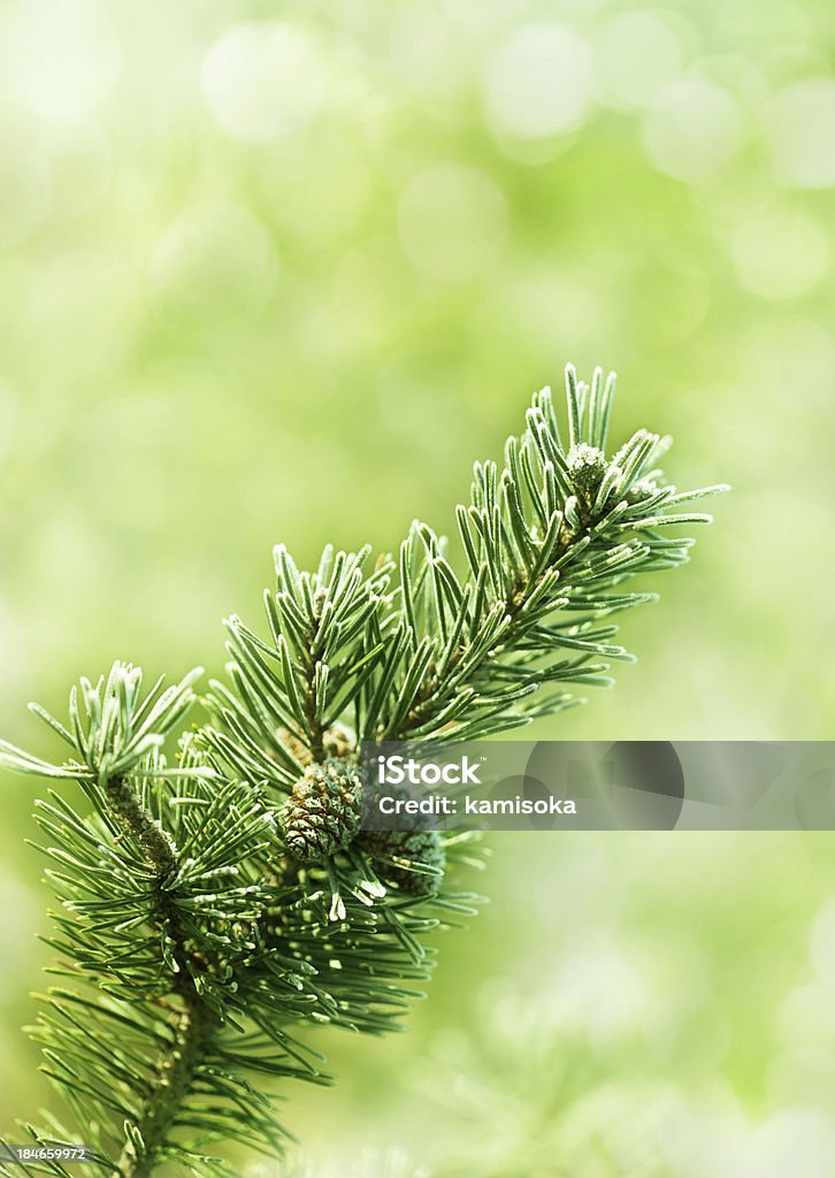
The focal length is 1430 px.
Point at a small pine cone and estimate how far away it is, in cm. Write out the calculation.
Position in the image: (323, 811)
Opposite edges: (299, 862), (345, 762)
Size in pixels = √((345 - 299)² + (862 - 762)²) = 110 px
Actual size ≈ 3.3 cm
Depth = focal length · actual size / size in pixels = 1430 · 3.3 / 110 = 42.9 cm
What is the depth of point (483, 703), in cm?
43.4
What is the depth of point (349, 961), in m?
0.452
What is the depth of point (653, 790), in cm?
47.6
